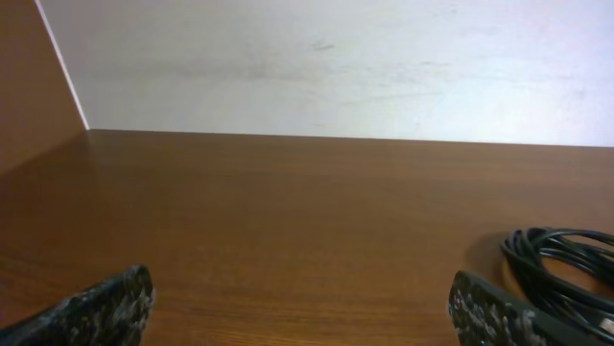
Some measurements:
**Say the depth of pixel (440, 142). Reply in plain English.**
Maybe 60.7 cm.

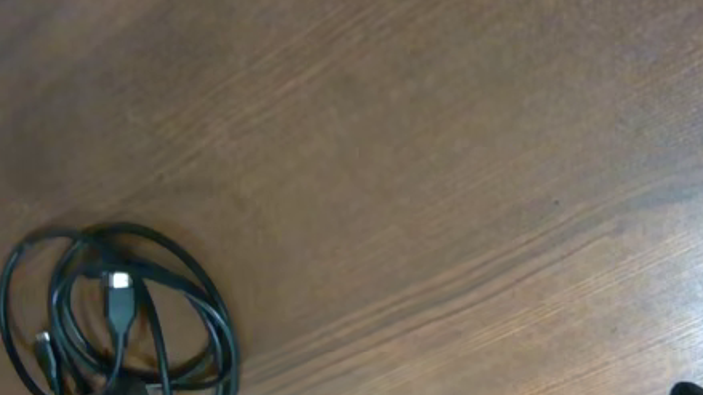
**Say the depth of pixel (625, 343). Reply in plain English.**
Maybe 30.6 cm.

